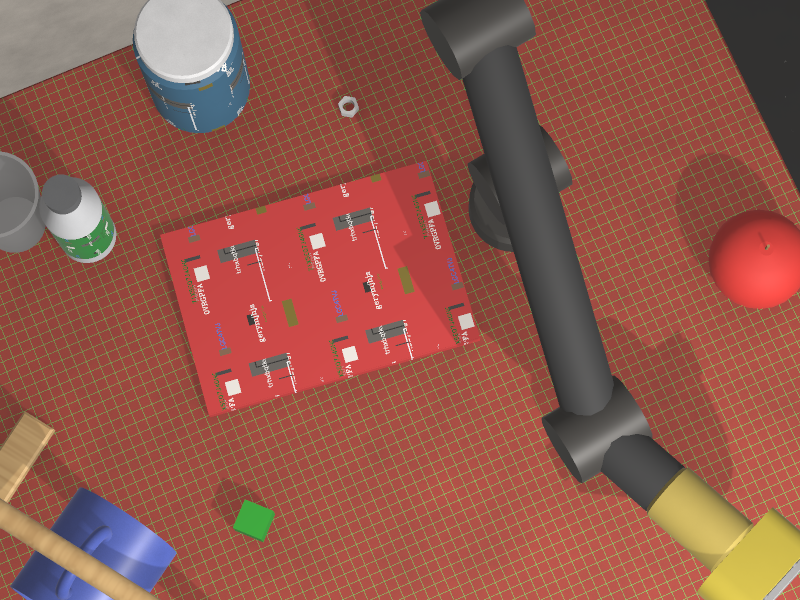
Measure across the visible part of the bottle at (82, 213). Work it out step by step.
True size ≈ 4.8 cm
Endpoints: (52, 234), (101, 201)
Size in the image = sqrt((101 - 52)^2 + (234 - 201)^2) = 59 px
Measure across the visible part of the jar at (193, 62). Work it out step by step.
True size ≈ 8.3 cm
Endpoints: (143, 74), (242, 51)
Size in the image = sqrt((242 - 143)^2 + (74 - 51)^2) = 102 px
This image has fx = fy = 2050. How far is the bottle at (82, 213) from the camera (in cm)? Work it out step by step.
Distance from the camera = focal length * true size / size in the image = 2050 * 4.8 / 59 = 166.8 cm
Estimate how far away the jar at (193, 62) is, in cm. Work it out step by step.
Distance from the camera = focal length * true size / size in the image = 2050 * 8.3 / 102 = 166.8 cm
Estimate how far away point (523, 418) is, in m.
1.757
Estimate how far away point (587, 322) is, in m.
1.555
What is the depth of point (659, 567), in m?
1.730
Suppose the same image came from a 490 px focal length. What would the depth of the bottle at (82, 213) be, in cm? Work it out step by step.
Distance from the camera = focal length * true size / size in the image = 490 * 4.8 / 59 = 39.9 cm
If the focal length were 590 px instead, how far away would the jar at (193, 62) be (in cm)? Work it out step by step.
Distance from the camera = focal length * true size / size in the image = 590 * 8.3 / 102 = 48.0 cm
